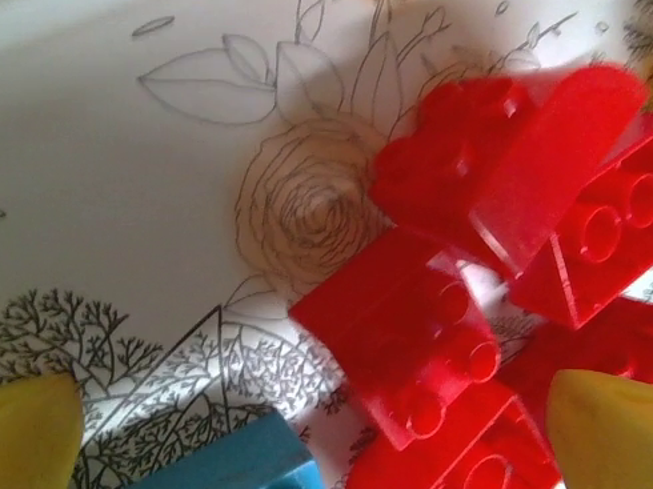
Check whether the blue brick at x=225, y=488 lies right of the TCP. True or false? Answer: false
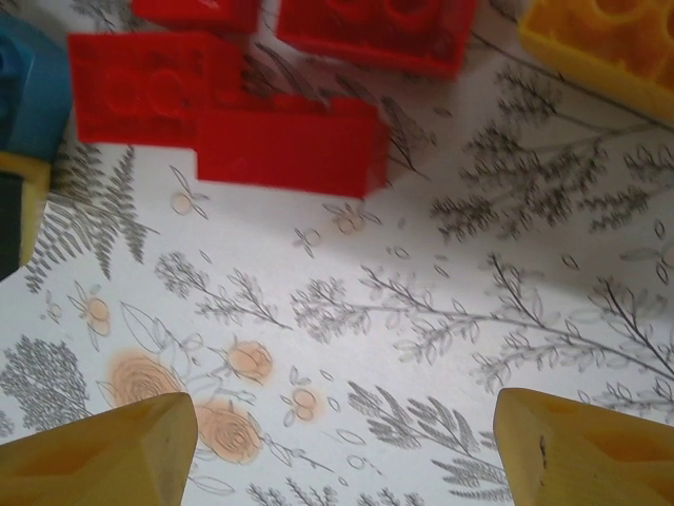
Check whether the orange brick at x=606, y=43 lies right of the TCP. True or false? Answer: true
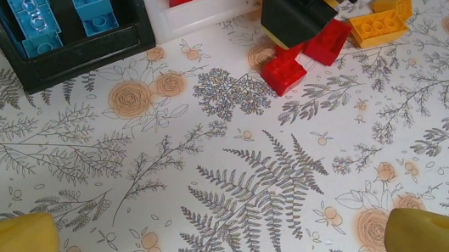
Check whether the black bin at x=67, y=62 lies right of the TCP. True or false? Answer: false
